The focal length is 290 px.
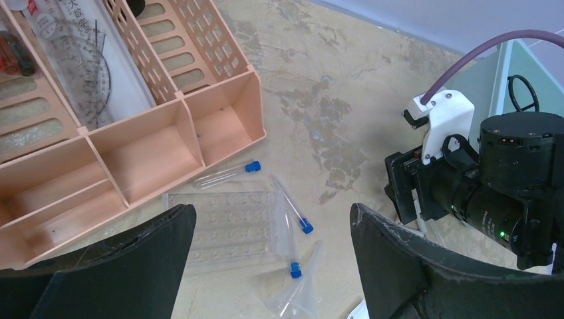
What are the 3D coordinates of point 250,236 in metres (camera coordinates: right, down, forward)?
(-0.043, 0.090, 0.343)

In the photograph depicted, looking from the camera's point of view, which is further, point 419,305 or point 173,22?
point 173,22

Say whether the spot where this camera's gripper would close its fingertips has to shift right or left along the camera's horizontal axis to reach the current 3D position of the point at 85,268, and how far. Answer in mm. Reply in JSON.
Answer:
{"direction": "left", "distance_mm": 41}

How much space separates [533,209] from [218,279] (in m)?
0.304

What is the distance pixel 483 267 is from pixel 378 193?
39.3cm

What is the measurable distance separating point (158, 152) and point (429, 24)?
0.588 m

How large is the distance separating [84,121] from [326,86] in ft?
1.062

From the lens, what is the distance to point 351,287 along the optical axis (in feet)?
1.276

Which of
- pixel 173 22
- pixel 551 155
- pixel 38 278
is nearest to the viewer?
pixel 38 278

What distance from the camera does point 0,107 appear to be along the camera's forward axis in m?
0.262

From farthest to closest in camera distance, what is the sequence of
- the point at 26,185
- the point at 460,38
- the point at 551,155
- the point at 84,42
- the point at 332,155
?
the point at 460,38 > the point at 332,155 > the point at 84,42 > the point at 26,185 > the point at 551,155

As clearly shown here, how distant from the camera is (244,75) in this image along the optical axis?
28.7 cm

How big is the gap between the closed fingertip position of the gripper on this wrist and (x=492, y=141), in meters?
0.196

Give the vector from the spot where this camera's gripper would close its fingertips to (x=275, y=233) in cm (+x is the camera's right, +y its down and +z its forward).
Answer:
(-0.6, 6.4, 21.0)

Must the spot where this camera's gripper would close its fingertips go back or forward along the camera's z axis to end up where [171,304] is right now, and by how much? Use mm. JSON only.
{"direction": "back", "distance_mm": 31}

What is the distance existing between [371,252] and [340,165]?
32.1 centimetres

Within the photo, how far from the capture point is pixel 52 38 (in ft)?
0.913

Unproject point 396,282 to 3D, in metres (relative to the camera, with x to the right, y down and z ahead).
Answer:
(0.034, 0.037, 0.088)

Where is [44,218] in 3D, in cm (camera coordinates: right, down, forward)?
(-20.9, 4.9, 24.4)

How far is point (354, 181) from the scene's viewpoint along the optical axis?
43.3cm

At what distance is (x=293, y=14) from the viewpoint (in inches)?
17.94

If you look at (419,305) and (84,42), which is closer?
(419,305)

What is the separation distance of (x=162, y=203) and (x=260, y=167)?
120 mm

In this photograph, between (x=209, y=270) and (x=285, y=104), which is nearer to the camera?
(x=209, y=270)

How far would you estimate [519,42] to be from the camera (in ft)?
1.518

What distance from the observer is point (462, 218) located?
11.55 inches

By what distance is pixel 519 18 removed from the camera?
1.945 feet
